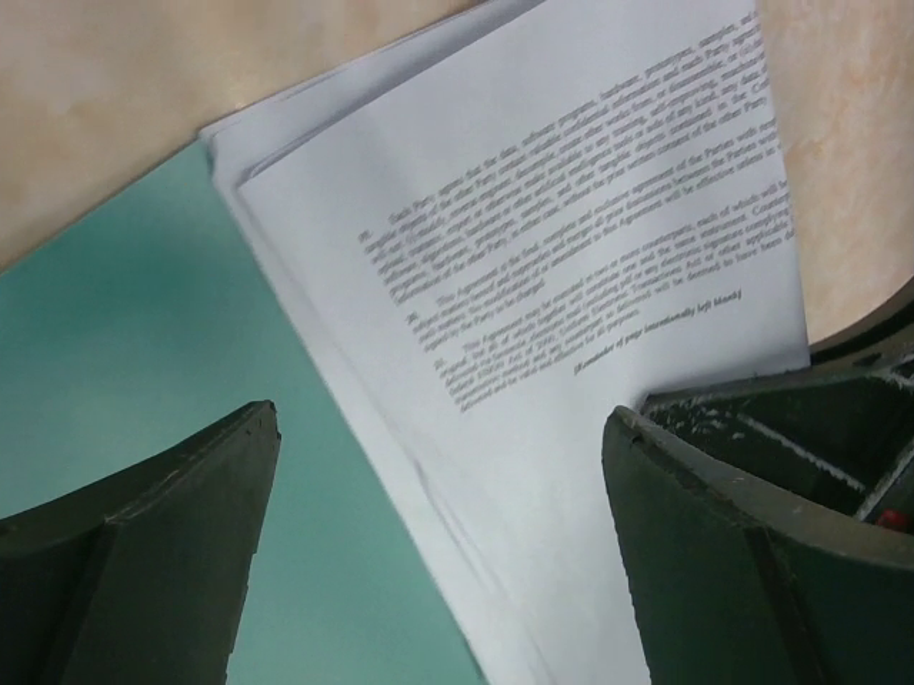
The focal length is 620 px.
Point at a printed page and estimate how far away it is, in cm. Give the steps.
Location: (561, 270)
Edges: (357, 436), (794, 241)
Span in pixels = sqrt((794 - 357)**2 + (436 - 241)**2) = 479 px
Physical span ~ 18.0 cm
Distance from the camera = focal length * physical span / span in pixels = 620 * 18.0 / 479 = 23.3 cm
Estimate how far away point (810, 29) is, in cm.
31.1
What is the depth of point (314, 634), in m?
0.25
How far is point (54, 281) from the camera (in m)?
0.17
